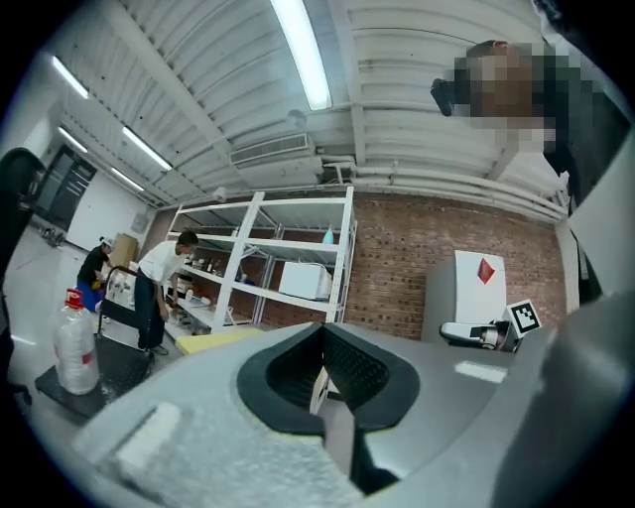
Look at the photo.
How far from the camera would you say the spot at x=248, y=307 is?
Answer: 5.8 feet.
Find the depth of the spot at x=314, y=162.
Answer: 5.4 feet.
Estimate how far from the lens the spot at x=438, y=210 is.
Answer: 5.2 feet.
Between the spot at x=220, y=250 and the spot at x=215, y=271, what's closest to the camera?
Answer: The spot at x=215, y=271.
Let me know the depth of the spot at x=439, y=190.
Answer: 4.9 feet.
